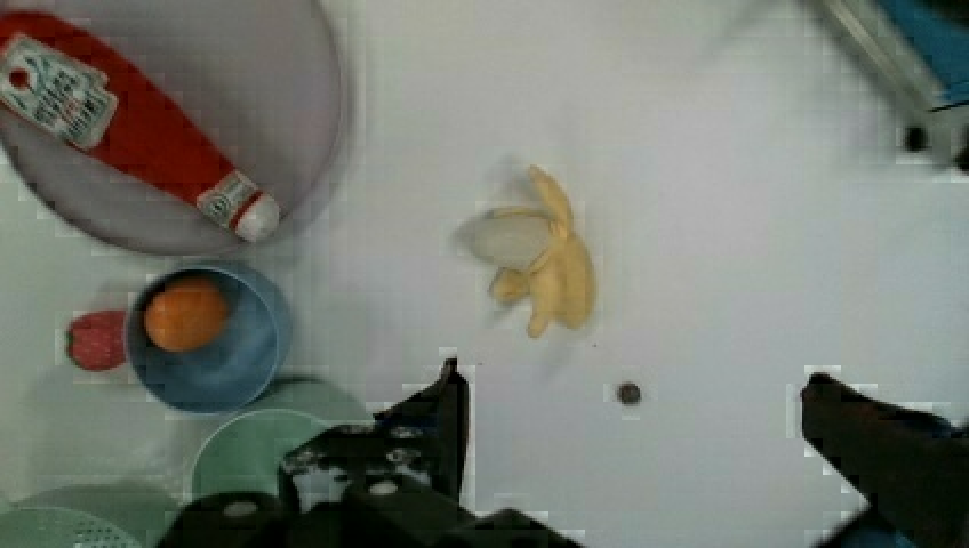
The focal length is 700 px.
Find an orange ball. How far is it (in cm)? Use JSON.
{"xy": [186, 316], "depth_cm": 44.8}
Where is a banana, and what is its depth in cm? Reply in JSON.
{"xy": [540, 266], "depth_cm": 51.3}
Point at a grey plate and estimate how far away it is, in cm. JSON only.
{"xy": [291, 78], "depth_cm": 49.3}
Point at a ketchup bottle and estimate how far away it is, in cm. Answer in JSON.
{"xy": [119, 122], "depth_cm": 41.3}
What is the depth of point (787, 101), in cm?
54.2
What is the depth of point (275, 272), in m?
0.51
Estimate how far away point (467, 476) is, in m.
0.53
